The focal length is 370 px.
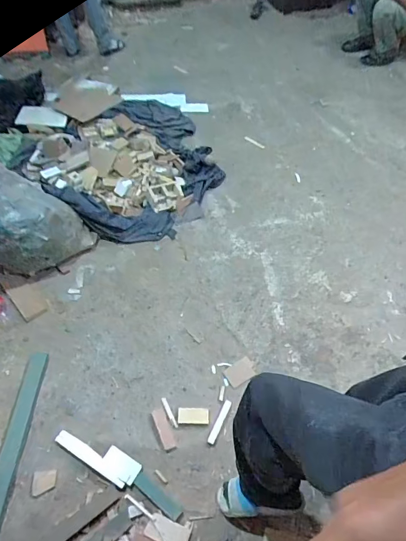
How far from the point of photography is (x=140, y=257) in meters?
1.58

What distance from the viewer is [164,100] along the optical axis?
213.9 centimetres

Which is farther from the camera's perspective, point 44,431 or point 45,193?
point 45,193

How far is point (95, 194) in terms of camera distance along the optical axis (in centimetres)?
166.4

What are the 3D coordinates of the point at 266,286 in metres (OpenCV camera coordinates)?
(0.263, 0.068, 1.522)

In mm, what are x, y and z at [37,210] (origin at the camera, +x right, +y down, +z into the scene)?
(-607, -218, 1351)

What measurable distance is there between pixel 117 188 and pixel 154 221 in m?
0.27

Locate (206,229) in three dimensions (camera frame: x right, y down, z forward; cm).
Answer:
(1.6, -19.1, 169.7)

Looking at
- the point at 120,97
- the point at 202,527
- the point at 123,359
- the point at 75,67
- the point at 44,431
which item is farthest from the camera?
the point at 75,67

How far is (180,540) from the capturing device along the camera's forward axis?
3.349ft

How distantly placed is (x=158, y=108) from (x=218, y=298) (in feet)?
4.09

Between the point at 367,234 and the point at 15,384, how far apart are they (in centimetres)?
162.6

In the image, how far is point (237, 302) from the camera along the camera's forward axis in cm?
147.8

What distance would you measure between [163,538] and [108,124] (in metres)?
1.82

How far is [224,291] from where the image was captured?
4.957ft

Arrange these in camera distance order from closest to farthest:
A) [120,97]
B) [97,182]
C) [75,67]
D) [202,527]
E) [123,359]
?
[202,527] → [123,359] → [97,182] → [120,97] → [75,67]

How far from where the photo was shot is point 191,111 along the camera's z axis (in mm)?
2173

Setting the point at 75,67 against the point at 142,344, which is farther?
the point at 75,67

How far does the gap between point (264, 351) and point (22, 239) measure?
0.99 m

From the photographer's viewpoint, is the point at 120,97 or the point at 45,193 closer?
the point at 45,193

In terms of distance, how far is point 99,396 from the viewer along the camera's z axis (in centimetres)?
124.8

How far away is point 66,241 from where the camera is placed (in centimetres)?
146.0

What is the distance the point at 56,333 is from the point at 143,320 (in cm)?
32.4
